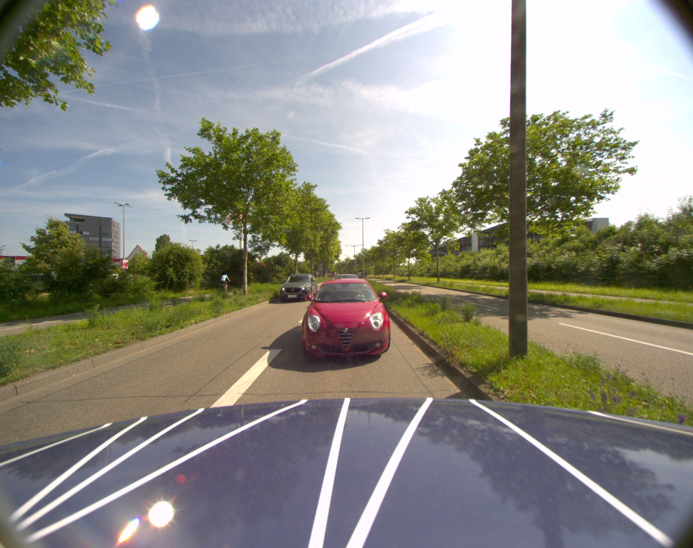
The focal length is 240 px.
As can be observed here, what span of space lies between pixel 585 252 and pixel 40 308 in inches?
1667

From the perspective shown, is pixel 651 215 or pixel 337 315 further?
pixel 651 215

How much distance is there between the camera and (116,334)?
21.2 ft

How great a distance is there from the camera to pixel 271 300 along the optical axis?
14.9 m

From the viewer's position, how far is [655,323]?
7532mm

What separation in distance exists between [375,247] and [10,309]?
70.4m

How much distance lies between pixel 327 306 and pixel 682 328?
10120 millimetres

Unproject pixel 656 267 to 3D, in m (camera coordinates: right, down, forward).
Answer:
(22.71, -0.70, 17.92)

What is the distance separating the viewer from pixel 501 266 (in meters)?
36.1

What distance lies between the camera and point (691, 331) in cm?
671

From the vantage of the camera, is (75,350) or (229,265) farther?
(229,265)

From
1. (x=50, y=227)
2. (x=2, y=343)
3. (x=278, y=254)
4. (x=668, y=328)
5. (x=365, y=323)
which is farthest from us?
(x=278, y=254)

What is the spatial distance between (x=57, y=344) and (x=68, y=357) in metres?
1.32

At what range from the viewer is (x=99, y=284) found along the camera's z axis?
1374 centimetres

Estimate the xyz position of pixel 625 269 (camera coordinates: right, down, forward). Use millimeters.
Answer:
(23056, -560, 20233)

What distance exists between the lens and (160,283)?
18.4 m

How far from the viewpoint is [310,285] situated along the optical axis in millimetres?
15473

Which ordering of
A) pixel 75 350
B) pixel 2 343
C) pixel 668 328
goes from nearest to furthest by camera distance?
pixel 75 350, pixel 2 343, pixel 668 328

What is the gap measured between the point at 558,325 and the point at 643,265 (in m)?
19.6

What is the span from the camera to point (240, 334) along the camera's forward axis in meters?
7.20

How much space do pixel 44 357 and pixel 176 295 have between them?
15932 millimetres

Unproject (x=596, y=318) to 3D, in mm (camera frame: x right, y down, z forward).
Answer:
(9300, 1543, 9103)

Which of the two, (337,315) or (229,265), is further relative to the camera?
(229,265)
